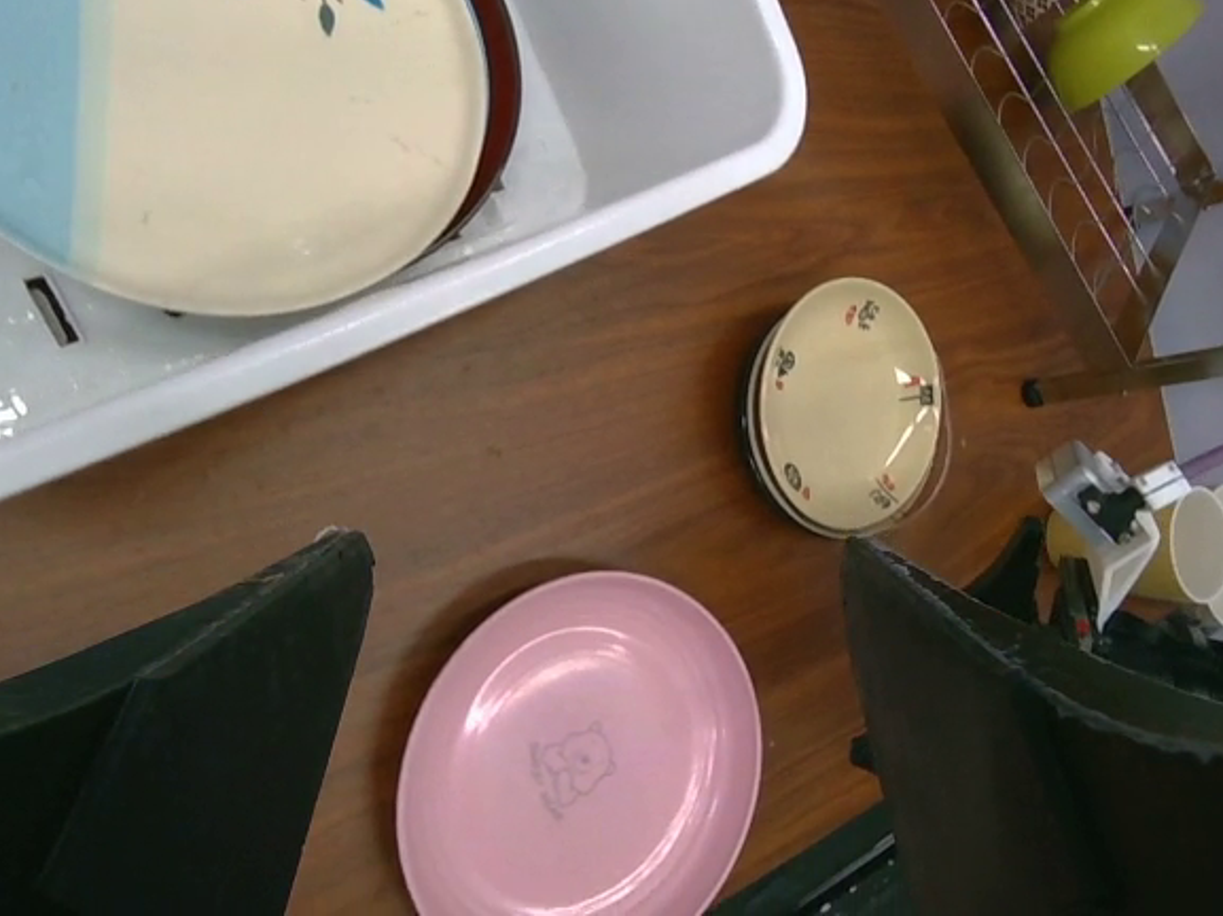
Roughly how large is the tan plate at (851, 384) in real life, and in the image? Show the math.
Actual size ~ 15.2 cm
Opposite edges: (846, 278), (846, 531)
Apparent size = 531 - 278 = 253 px
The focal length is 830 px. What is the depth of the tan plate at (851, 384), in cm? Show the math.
Distance from the camera = focal length * actual size / apparent size = 830 * 15.2 / 253 = 49.9 cm
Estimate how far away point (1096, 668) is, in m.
0.087
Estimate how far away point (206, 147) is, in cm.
30.2
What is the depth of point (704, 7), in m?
0.341
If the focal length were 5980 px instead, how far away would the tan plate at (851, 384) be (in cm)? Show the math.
Distance from the camera = focal length * actual size / apparent size = 5980 * 15.2 / 253 = 359.3 cm
